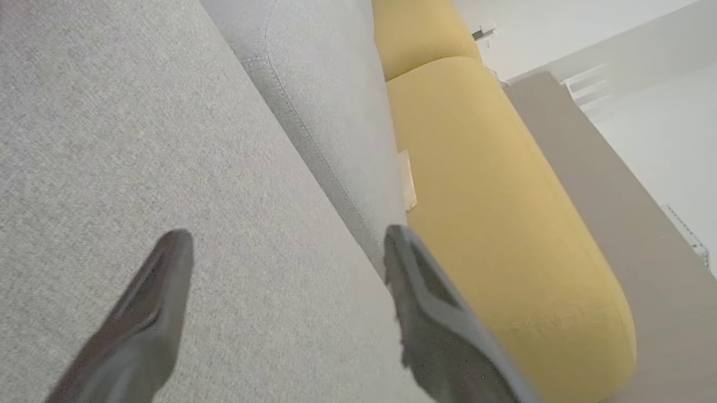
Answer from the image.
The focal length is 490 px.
- Distance (point <558, 2>, point <647, 302>) (centimeters): 170.6
- depth to point <647, 302> (centimeters): 114.8
- Distance (point <258, 145>, point <57, 18>) (centimeters): 18.1
- point <57, 18>/point <558, 2> closer to camera: point <57, 18>
- camera depth of point <523, 38> (centimeters): 227.2
- point <258, 145> depth (from camera) (centimeters): 36.8
